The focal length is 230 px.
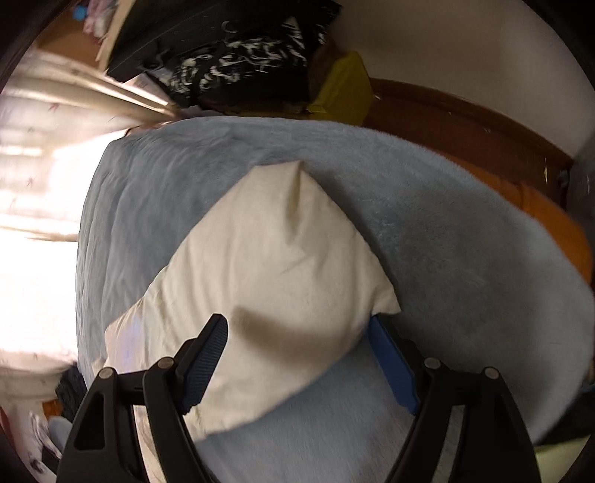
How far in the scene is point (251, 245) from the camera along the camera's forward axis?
0.410 ft

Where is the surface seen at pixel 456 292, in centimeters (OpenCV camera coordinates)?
(8.3, 1.9, 9.8)

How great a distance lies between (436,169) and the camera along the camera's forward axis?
119mm

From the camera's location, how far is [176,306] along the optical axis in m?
0.167

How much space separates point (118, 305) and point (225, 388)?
36.8 centimetres

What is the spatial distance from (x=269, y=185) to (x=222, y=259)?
54mm

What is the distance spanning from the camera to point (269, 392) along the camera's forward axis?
0.387ft

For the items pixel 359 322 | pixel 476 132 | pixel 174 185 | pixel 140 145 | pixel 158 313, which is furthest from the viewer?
pixel 476 132

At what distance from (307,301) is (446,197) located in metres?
0.100

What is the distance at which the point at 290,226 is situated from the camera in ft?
0.375

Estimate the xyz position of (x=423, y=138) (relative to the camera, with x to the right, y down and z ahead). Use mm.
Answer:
(384, -366, 564)

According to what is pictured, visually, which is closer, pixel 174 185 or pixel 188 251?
pixel 188 251

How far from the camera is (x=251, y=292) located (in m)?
0.120

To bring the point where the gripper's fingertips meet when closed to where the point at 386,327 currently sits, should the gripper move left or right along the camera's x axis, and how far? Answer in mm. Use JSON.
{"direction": "right", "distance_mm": 38}

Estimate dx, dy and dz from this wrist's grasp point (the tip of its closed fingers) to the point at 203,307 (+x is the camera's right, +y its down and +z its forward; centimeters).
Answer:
(-6.7, -0.1, 1.6)

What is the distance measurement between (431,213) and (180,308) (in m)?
0.188

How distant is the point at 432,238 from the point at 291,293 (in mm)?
82

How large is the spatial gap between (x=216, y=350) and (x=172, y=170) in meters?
0.260

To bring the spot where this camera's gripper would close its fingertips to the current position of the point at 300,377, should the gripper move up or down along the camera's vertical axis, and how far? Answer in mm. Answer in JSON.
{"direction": "down", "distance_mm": 29}

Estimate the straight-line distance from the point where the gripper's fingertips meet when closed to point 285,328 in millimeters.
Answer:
20

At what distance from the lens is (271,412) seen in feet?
0.445

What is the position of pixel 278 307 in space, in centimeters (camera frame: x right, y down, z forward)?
(-1.0, 2.6, 11.3)

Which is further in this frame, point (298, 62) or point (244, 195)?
point (298, 62)

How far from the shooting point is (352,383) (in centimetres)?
11.6

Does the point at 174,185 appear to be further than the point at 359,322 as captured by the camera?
Yes

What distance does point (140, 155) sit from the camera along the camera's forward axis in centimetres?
35.5

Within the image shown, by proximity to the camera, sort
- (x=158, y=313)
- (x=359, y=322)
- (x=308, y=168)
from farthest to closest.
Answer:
(x=158, y=313)
(x=308, y=168)
(x=359, y=322)
